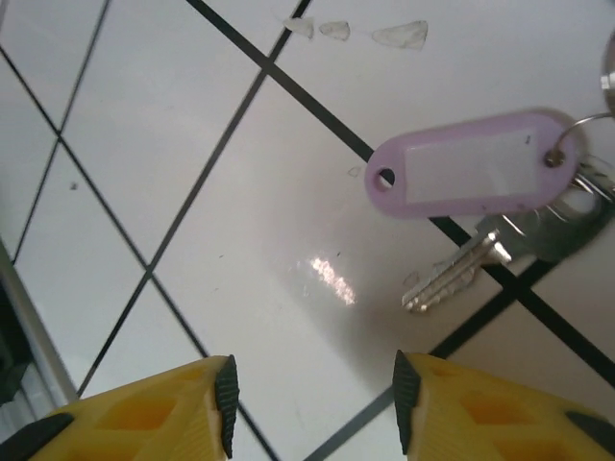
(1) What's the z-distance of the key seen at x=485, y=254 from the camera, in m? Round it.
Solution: 0.09 metres.
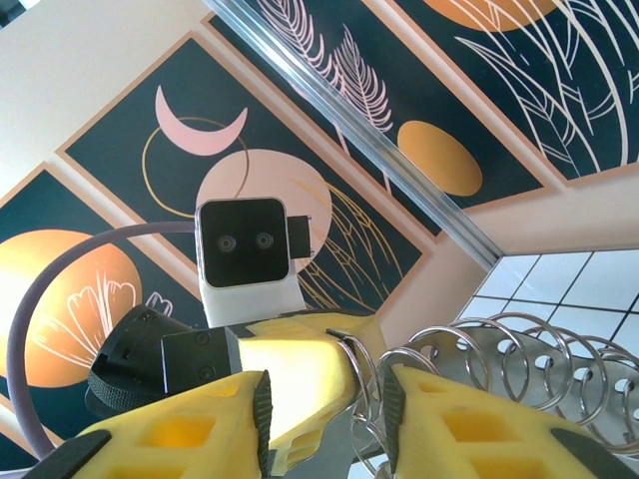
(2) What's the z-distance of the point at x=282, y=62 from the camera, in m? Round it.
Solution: 0.74 metres.
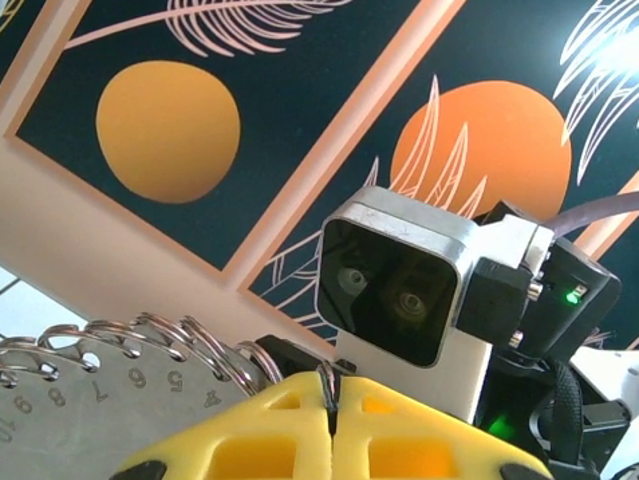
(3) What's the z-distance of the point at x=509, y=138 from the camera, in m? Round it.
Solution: 0.65 metres.
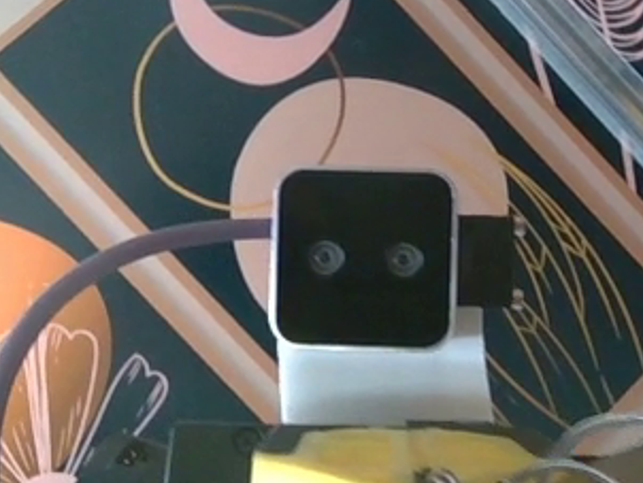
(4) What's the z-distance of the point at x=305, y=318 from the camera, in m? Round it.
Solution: 0.20 metres.
